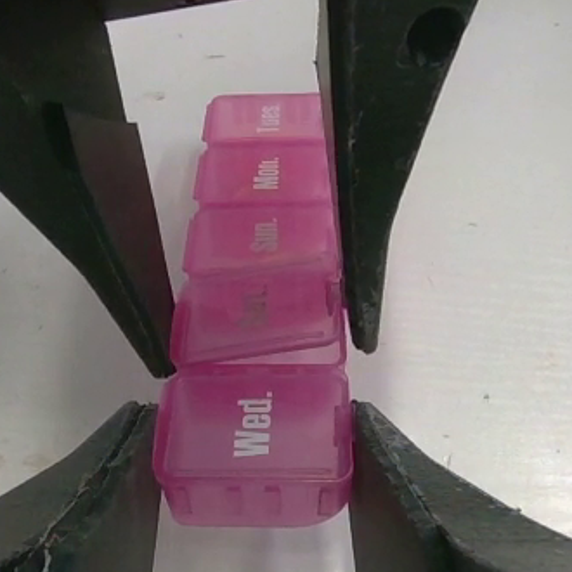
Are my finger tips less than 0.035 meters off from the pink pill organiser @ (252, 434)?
yep
